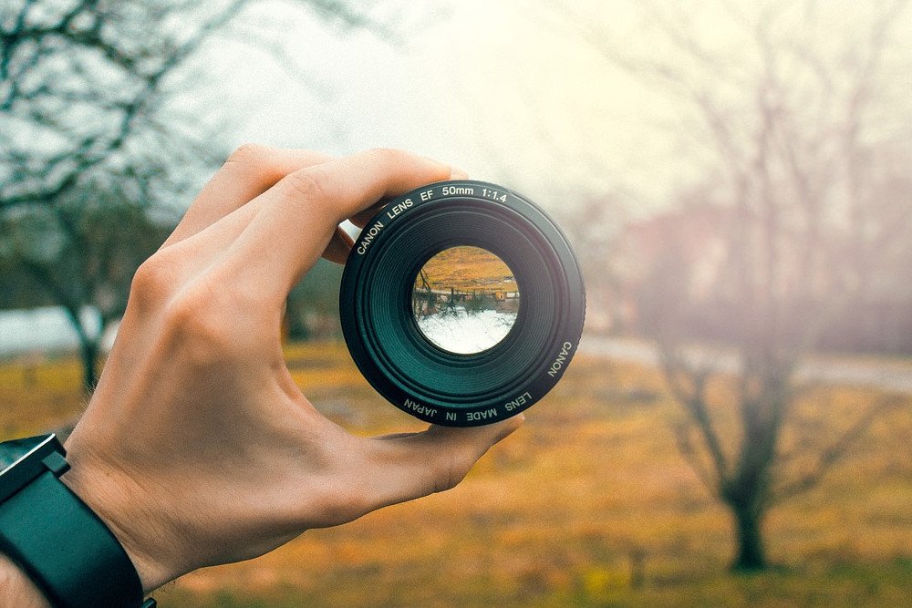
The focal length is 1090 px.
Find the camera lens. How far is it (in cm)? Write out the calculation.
Pixel: (461, 303)
Opposite edges: (396, 199), (527, 407)
Span in the image = √((527 - 396)² + (407 - 199)²) = 246 px
Actual span ≈ 7.1 cm
Depth = focal length · actual span / span in the image = 1090 · 7.1 / 246 = 31.5 cm
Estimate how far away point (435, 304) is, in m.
0.331
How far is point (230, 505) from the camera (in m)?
0.273
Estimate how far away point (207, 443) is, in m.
0.268
